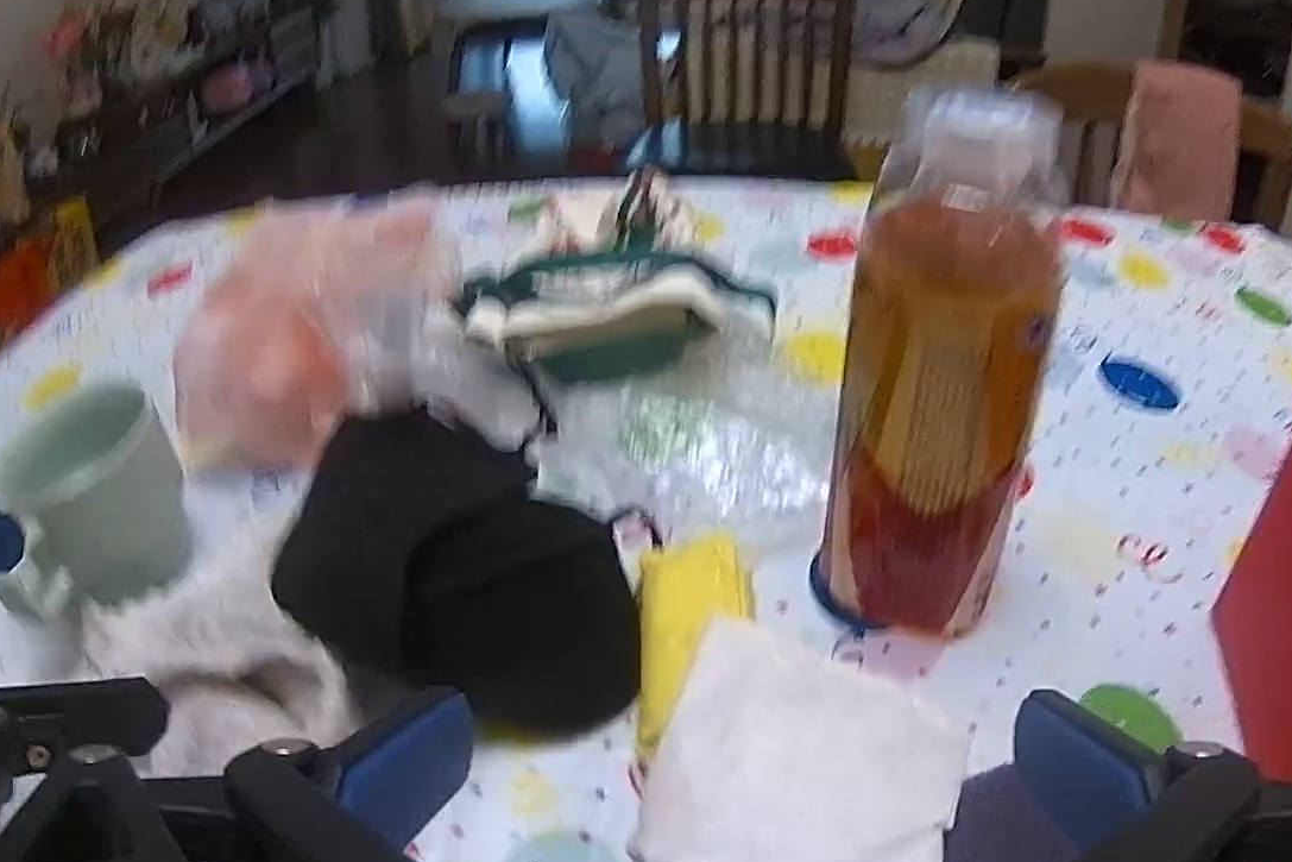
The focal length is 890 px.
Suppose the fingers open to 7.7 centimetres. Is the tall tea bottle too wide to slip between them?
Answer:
No
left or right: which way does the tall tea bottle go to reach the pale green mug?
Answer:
left
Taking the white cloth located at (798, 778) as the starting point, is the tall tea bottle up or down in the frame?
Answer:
up
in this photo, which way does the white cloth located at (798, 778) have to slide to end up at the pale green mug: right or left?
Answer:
left
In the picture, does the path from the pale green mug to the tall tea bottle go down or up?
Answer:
up
